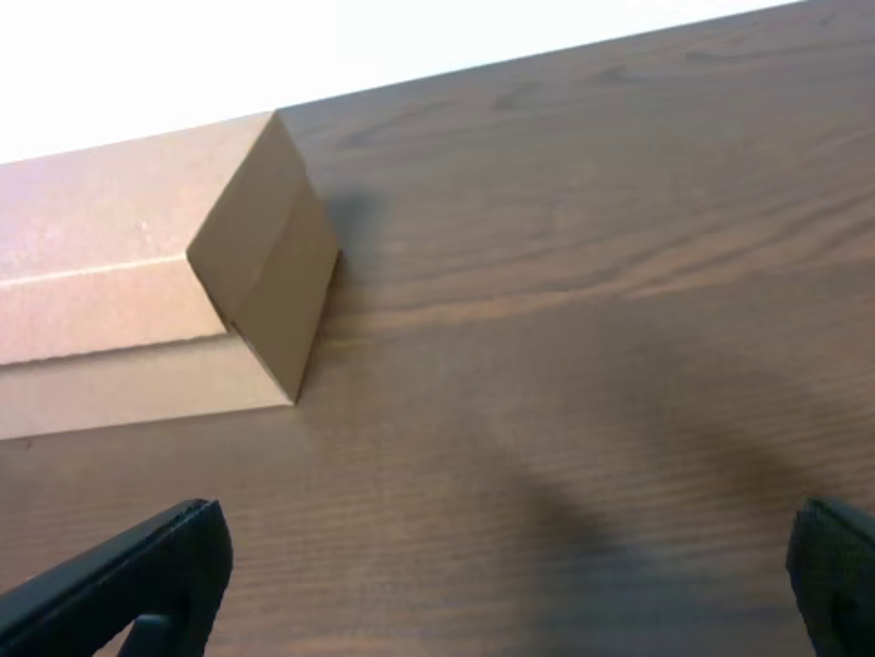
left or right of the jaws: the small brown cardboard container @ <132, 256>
left

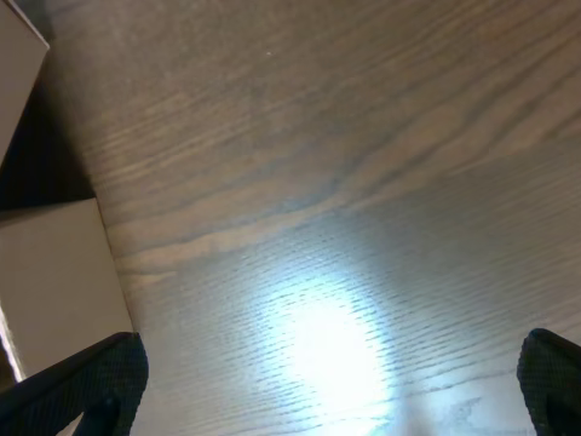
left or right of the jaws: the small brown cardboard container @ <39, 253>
left

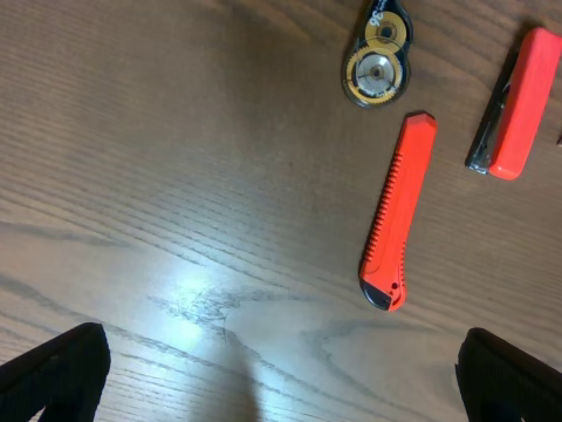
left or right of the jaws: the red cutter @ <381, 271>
right

